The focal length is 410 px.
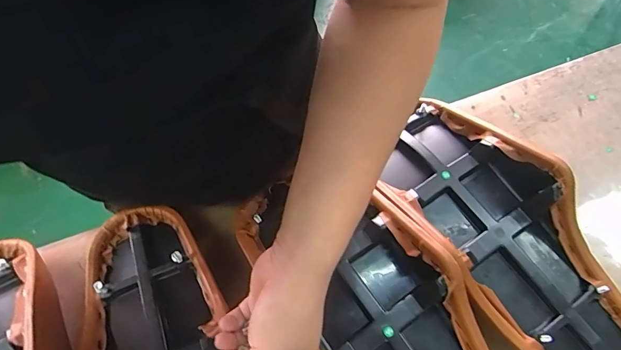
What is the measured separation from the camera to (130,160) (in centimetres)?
47.4

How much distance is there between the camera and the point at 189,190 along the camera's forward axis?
48.7cm

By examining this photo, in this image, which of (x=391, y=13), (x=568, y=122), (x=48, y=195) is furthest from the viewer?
(x=48, y=195)

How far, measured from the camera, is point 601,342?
1.398 feet

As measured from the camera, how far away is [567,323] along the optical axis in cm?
43.3

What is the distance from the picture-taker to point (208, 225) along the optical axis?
0.58 meters

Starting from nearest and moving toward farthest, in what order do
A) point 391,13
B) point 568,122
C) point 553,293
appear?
point 391,13, point 553,293, point 568,122

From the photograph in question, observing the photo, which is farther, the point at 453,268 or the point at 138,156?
the point at 138,156

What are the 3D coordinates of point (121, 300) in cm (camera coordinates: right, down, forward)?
(-22.8, 15.3, 49.8)

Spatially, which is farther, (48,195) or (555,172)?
(48,195)

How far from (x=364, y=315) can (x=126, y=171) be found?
0.32 metres

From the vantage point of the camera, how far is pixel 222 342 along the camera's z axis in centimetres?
35.3

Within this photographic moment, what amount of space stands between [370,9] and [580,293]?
0.41 m

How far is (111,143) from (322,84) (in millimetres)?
266

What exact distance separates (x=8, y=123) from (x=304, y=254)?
0.33m

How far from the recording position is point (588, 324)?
433 millimetres

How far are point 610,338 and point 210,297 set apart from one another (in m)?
0.46

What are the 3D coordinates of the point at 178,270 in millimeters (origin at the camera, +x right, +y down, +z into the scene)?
(-162, 118, 507)

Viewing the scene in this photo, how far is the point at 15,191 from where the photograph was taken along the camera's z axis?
5.253 feet

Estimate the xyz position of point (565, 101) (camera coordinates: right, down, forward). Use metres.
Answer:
(0.412, -0.118, 0.651)

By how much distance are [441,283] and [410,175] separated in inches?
7.75

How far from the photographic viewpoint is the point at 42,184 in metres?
1.59

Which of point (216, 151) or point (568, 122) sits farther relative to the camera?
point (568, 122)
